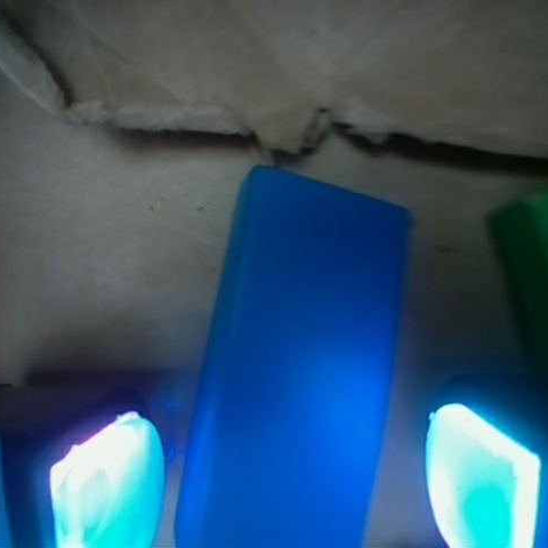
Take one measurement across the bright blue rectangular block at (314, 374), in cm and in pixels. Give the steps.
True size: about 2.9 cm
Edges: (207, 354), (388, 388)
Size in pixels = sqrt((388 - 207)^2 + (388 - 354)^2) = 184 px
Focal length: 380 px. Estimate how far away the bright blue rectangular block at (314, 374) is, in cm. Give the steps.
Depth = focal length * true size / size in pixels = 380 * 2.9 / 184 = 6.0 cm
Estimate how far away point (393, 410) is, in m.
0.076
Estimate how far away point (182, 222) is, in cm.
7.4
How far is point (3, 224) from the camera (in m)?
0.069
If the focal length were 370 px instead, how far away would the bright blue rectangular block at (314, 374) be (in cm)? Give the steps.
Depth = focal length * true size / size in pixels = 370 * 2.9 / 184 = 5.8 cm
